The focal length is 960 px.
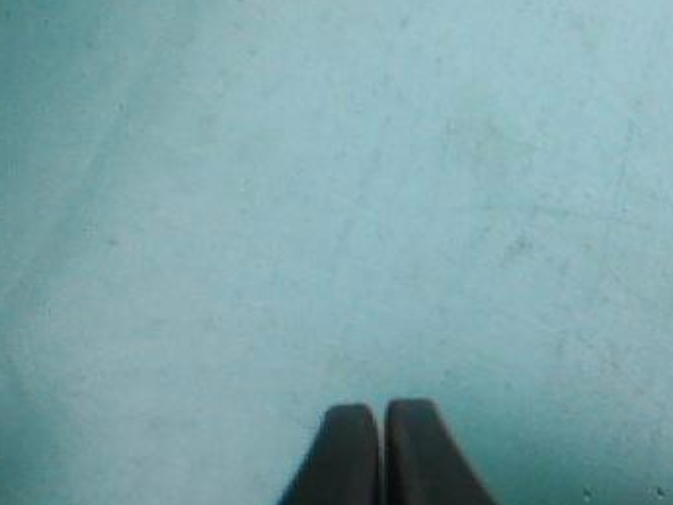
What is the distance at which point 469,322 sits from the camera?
0.298m

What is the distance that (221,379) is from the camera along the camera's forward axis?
258 millimetres

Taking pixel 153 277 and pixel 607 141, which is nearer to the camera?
pixel 153 277

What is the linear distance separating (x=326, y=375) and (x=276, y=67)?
0.090 meters

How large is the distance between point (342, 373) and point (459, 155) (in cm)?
8.2

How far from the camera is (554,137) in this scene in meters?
0.327

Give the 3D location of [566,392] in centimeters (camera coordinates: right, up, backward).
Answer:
(7.4, -4.5, -31.1)

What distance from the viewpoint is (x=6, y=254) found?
23.8 centimetres

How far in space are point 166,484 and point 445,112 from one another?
0.143 m

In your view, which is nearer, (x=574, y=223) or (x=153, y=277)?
(x=153, y=277)

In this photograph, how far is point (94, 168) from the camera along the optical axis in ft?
0.825

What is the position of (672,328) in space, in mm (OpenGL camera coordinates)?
(118, -27, -337)

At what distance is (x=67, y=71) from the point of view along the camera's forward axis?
252mm

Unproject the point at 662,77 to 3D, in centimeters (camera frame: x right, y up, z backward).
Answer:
(12.2, 6.6, -35.6)

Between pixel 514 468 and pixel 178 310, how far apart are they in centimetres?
11.6

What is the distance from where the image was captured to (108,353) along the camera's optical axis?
0.245 metres

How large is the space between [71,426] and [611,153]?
20.4 centimetres

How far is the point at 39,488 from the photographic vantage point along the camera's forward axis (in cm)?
23.3

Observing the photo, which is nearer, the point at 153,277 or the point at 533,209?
the point at 153,277

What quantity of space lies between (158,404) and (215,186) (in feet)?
0.199

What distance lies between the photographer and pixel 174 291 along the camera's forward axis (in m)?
0.256
